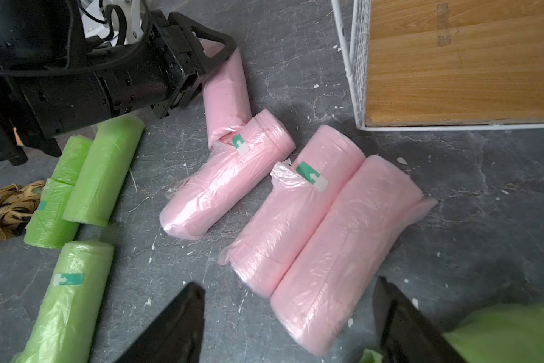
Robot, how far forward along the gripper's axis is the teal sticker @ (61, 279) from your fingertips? 11.1 centimeters
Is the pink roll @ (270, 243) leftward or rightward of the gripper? left
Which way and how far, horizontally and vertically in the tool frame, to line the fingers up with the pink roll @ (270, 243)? left by 1.9 centimeters, then down by 6.0 centimeters
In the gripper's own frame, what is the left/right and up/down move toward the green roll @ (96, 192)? left by 23.6 centimeters, then down by 9.1 centimeters
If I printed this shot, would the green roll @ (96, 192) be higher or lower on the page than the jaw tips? higher
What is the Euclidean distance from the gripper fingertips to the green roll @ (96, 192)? 31.2 centimeters
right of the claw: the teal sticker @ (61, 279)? no
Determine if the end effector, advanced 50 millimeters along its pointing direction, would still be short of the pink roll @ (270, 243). yes
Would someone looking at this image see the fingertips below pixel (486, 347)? no
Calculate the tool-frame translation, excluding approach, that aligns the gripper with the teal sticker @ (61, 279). left by 23.8 centimeters, then down by 13.9 centimeters
